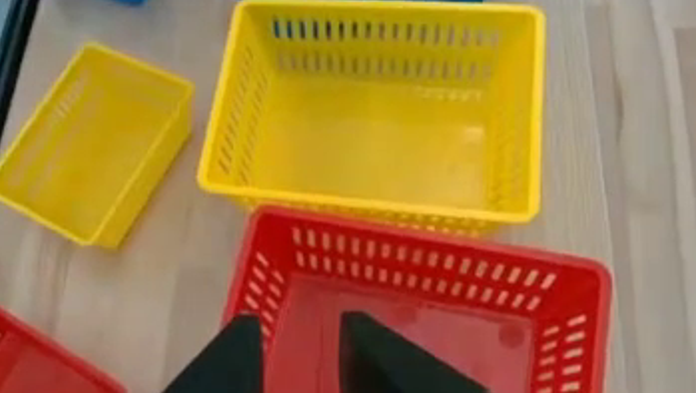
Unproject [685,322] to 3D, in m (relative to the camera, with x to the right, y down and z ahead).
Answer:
(0.224, 0.086, 0.472)

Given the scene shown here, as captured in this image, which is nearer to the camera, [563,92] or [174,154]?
[563,92]

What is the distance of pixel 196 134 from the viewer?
55.0cm

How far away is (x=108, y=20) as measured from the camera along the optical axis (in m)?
0.61

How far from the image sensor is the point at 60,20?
610mm

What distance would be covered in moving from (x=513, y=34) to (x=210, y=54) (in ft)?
1.04

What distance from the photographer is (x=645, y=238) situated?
0.50 m

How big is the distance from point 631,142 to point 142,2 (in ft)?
1.45

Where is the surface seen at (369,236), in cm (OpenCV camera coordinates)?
(0.9, 1.8, 29.6)

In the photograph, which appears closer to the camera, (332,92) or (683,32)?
(332,92)

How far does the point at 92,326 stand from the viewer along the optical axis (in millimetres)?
482

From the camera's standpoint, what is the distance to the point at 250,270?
28.8cm

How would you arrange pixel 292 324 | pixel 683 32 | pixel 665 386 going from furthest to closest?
pixel 683 32 → pixel 665 386 → pixel 292 324

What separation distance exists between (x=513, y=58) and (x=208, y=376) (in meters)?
0.30

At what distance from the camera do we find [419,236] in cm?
28.9

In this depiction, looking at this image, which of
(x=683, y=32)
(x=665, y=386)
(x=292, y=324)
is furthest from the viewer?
(x=683, y=32)

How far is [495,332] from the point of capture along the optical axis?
330mm

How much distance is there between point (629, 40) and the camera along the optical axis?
56.6cm

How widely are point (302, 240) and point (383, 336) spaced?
21.6 cm

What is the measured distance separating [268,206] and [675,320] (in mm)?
320

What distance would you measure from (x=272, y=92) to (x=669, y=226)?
30.7 cm

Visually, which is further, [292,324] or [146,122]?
[146,122]

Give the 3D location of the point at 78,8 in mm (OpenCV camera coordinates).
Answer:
(-265, -186, 614)
